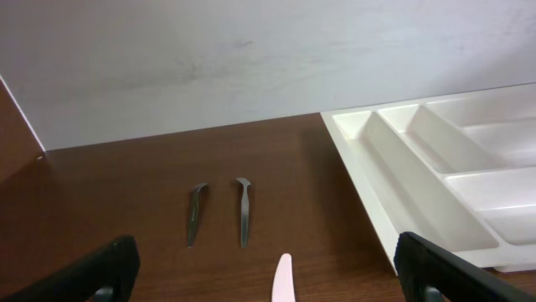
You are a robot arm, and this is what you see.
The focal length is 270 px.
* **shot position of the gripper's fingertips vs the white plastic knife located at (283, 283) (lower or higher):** Higher.
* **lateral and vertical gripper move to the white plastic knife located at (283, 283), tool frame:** Right 15 mm, down 162 mm.
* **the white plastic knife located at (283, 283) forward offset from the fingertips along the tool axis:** 112 mm.
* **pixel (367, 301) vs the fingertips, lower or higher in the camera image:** Lower.
